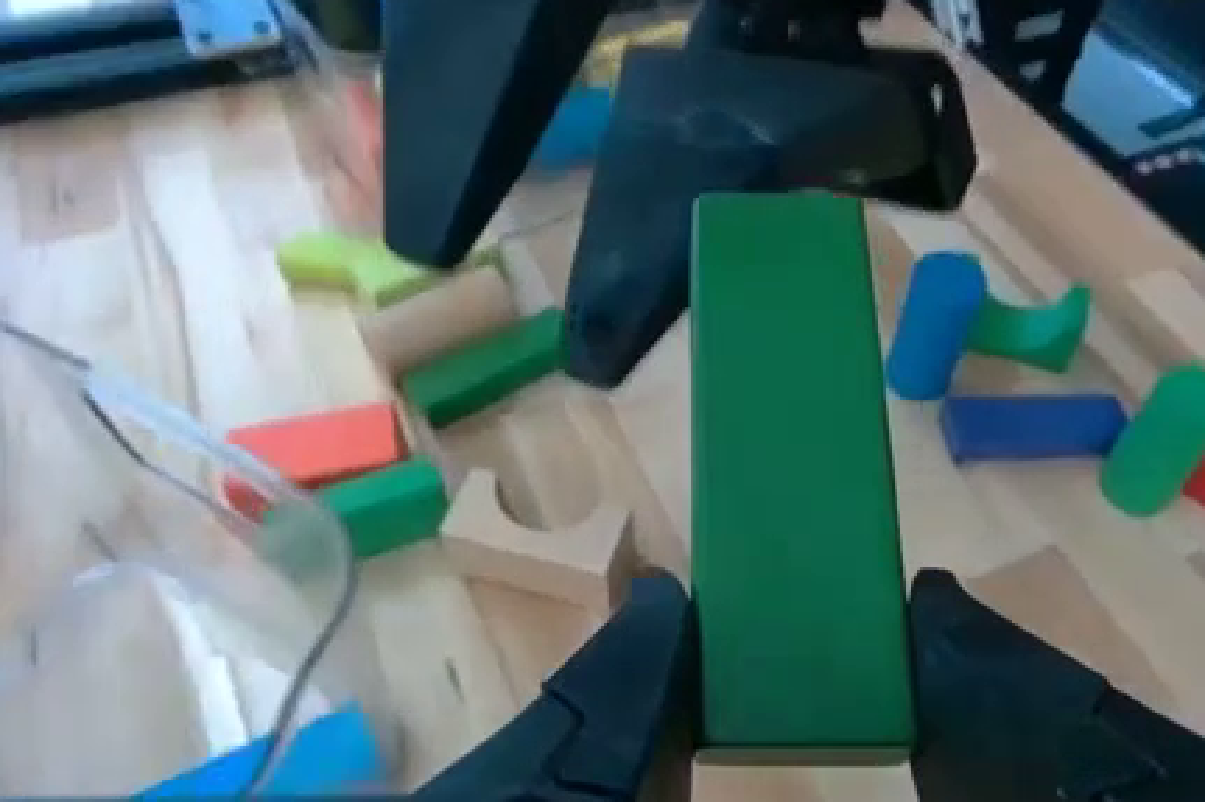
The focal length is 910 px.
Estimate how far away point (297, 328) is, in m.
0.402
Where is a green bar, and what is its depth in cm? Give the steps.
Pixel: (795, 498)
Edges: (693, 484), (889, 473)
Span in pixels = √((889 - 693)² + (484 - 473)²) = 196 px
Physical span ≈ 2.3 cm
Distance from the camera = focal length · physical span / span in pixels = 910 · 2.3 / 196 = 10.7 cm
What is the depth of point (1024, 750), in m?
0.068
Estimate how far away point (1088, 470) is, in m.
0.376
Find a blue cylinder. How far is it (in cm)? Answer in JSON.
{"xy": [943, 300], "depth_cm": 34.8}
